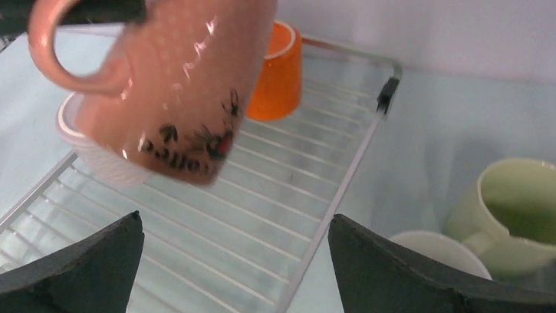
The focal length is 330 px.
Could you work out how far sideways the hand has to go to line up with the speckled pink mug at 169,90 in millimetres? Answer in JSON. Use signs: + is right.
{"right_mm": -24}
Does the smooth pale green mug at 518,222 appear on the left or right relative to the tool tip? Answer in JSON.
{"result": "right"}
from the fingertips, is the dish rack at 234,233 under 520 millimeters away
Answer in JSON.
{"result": true}
